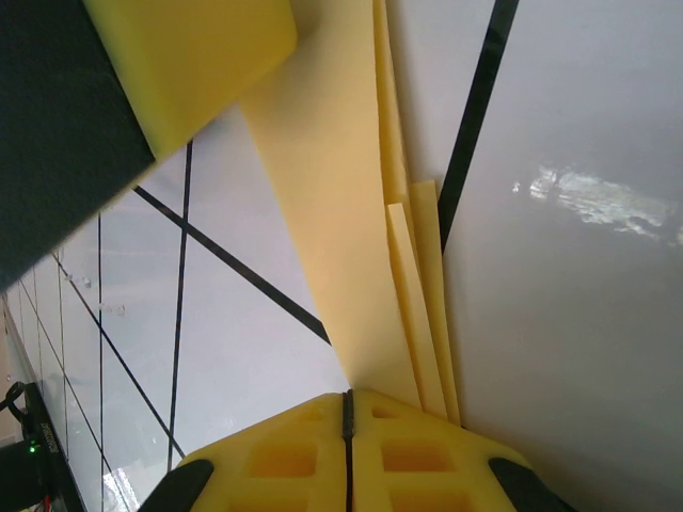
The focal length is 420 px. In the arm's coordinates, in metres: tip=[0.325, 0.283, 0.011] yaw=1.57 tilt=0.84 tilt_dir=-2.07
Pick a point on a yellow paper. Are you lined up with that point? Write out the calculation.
Yellow paper: at (331, 213)
Spot straight below the gripper: (364, 409)
Offset right in the image: about -0.005 m
Offset up in the image: about 0.044 m
Image right, in the arm's axes = (cos(yaw), sin(yaw)) = (cos(1.57), sin(1.57)) = (0.001, 1.000)
Image up, in the arm's axes = (-sin(yaw), cos(yaw)) = (-1.000, 0.001)
Move = offset right * image right + offset up * image up = -0.005 * (0.001, 1.000) + 0.044 * (-1.000, 0.001) = (-0.044, -0.005) m
New position = tip + move = (0.325, 0.283) + (-0.044, -0.005) = (0.281, 0.278) m
Length of the move = sqrt((-0.044)^2 + (-0.005)^2) = 0.044 m
Lined up (within 0.02 m)? 0.044 >= 0.02, so no
